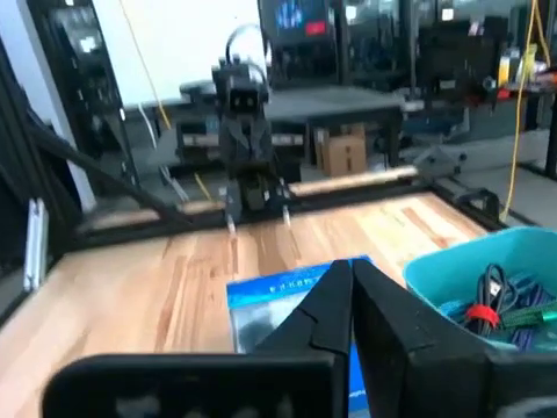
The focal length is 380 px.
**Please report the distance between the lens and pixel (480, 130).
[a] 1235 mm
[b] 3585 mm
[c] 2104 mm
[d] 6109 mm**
[b]

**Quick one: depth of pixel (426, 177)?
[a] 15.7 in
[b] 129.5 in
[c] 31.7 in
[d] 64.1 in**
[c]

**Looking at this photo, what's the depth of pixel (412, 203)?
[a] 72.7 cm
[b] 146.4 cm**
[a]

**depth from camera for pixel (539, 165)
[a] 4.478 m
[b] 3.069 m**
[b]

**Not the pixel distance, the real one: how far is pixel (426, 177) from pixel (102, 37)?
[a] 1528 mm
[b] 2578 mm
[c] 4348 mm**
[b]

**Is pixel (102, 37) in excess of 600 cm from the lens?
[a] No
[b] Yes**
[a]

